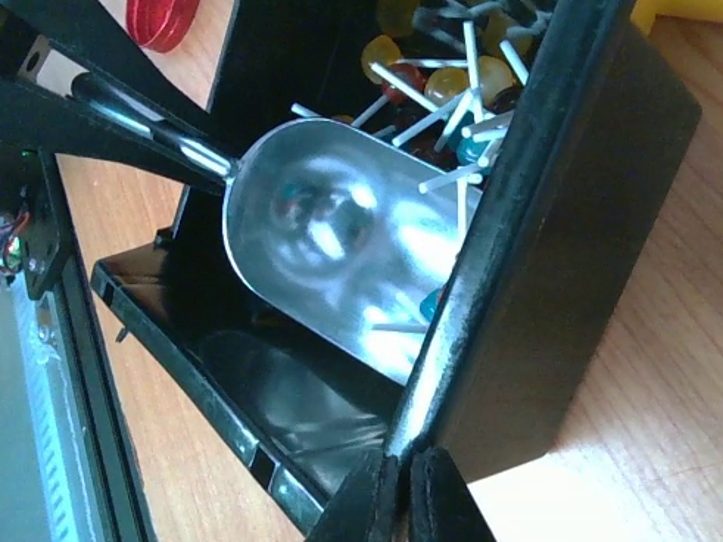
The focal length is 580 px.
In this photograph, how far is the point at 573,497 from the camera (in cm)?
15.2

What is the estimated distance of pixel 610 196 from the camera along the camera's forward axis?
0.382ft

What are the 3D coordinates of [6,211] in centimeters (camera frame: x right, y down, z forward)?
(-27.4, -4.6, 46.3)

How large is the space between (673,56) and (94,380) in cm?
36.2

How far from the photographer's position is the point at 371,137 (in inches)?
6.81

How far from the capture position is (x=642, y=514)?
139 mm

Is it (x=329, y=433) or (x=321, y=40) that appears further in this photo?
(x=321, y=40)

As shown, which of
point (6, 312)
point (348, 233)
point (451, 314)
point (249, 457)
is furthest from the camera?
point (6, 312)

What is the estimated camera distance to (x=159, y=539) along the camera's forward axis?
301 millimetres

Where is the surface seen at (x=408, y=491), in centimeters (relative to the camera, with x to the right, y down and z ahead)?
(0.8, 3.5, 9.2)

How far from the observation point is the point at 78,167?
422mm

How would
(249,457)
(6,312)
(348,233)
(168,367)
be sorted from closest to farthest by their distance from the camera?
(249,457), (168,367), (348,233), (6,312)

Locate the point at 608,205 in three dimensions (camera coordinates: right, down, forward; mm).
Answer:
(52, -14, 117)

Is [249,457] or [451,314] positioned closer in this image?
[451,314]

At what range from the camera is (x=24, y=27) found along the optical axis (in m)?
0.18

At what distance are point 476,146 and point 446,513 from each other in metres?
0.12

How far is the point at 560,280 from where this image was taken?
0.11 metres

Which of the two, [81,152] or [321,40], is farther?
[321,40]

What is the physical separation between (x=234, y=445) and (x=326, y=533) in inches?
2.85

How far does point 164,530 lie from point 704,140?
0.30 meters

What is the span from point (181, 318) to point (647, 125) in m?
0.13

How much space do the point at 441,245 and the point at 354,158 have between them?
4.0 centimetres

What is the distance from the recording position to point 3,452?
482 mm
